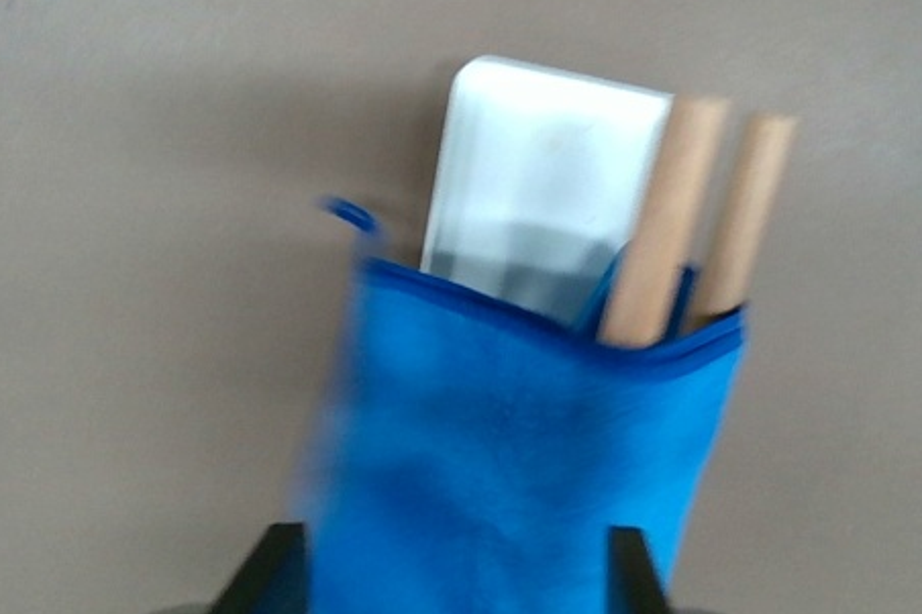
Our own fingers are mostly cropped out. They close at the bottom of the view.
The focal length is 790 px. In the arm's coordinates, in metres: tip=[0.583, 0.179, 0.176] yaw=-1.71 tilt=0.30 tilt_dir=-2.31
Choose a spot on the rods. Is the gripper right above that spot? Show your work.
Rods: pixel (672, 209)
Going straight down, the gripper lands at: (407, 450)
Error right in the image ≈ 0.070 m
Error up in the image ≈ 0.070 m
Image right, in the arm's axes = (cos(yaw), sin(yaw)) = (cos(-1.71), sin(-1.71)) = (-0.139, -0.990)
Image up, in the arm's axes = (-sin(yaw), cos(yaw)) = (0.990, -0.139)
Move = error right × image right + error up × image up = 0.070 × (-0.139, -0.990) + 0.070 × (0.990, -0.139) = (0.060, -0.079) m
Goal = tip + move = (0.583, 0.179) + (0.060, -0.079) = (0.643, 0.100) m
Distance to move = √(0.060² + (-0.079)²) = 0.099 m
Lined up (within 0.02 m)? 0.099 ≥ 0.02, so no
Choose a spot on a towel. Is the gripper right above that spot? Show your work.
Towel: pixel (519, 494)
Going straight down, the gripper lands at: (407, 450)
Error right in the image ≈ 0.027 m
Error up in the image ≈ -0.006 m
Image right, in the arm's axes = (cos(yaw), sin(yaw)) = (cos(-1.71), sin(-1.71)) = (-0.139, -0.990)
Image up, in the arm's axes = (-sin(yaw), cos(yaw)) = (0.990, -0.139)
Move = error right × image right + error up × image up = 0.027 × (-0.139, -0.990) + (-0.006) × (0.990, -0.139) = (-0.010, -0.026) m
Goal = tip + move = (0.583, 0.179) + (-0.010, -0.026) = (0.573, 0.153) m
Distance to move = √((-0.010)² + (-0.026)²) = 0.028 m
Lined up (within 0.02 m)? 0.028 ≥ 0.02, so no
